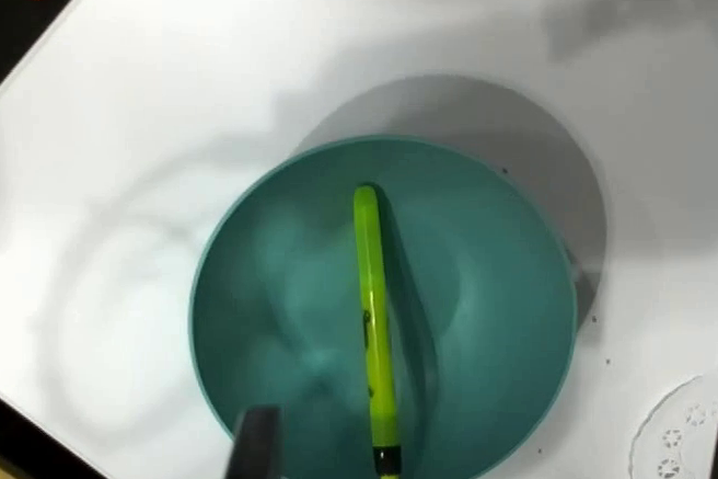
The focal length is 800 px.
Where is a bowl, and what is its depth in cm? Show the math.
Location: (481, 295)
Endpoints: (241, 197), (525, 438)
Size in pixels = sqrt((525 - 241)^2 + (438 - 197)^2) = 372 px
Physical size: about 17.0 cm
Depth = focal length * physical size / size in pixels = 800 * 17.0 / 372 = 36.6 cm
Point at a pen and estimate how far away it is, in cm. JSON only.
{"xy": [363, 204], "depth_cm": 38.1}
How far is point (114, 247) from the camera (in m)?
0.390
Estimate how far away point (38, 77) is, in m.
0.361
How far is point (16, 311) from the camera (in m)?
0.397
